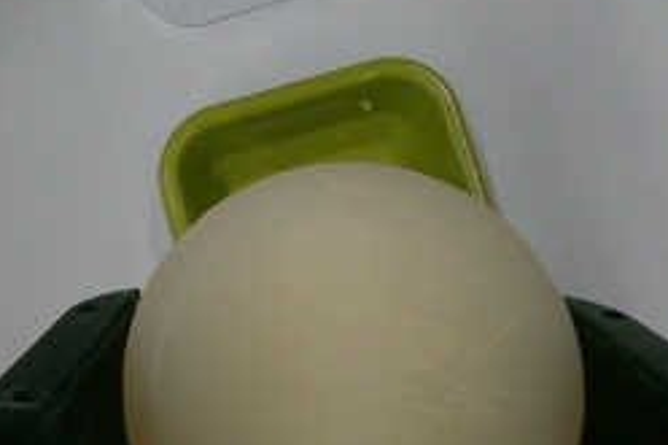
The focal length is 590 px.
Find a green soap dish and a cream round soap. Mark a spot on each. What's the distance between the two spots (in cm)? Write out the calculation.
Green soap dish: pixel (375, 111), depth: about 19.2 cm
Cream round soap: pixel (356, 381), depth: about 7.3 cm
Offset across the image: about 7.2 cm
Depth offset = 19.2 - 7.3 = 11.9 cm
Total distance = sqrt(offset across the image^2 + depth offset^2) = sqrt(7.2^2 + 11.9^2) = 13.9 cm
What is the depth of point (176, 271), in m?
0.081
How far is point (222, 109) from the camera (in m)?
0.178
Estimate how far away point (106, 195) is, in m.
0.216
